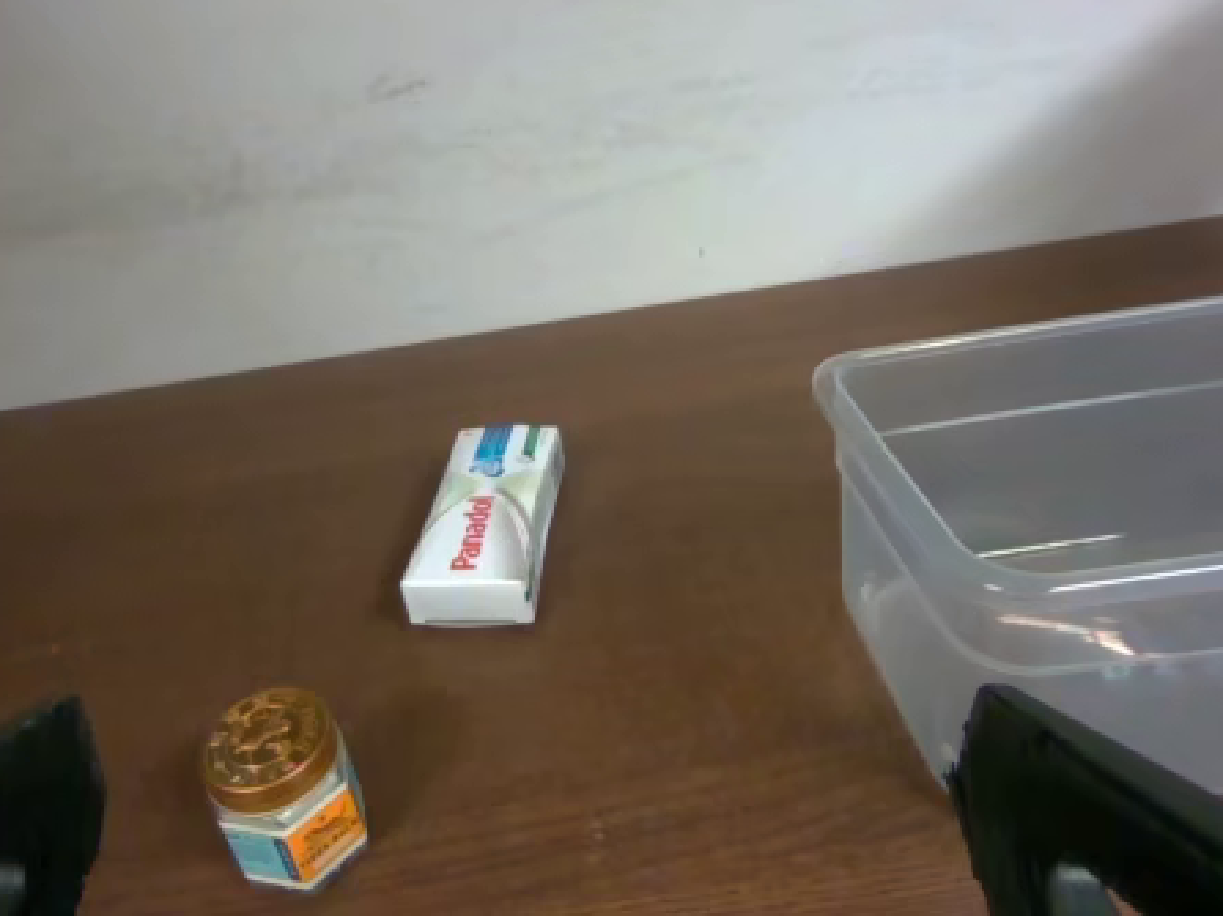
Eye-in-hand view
1. will need to grip the white Panadol box, how wide is it
Answer in metres. Roughly is fine.
0.05 m.
2. Compare the jar with the white Panadol box: which one is closer to the camera?
The jar.
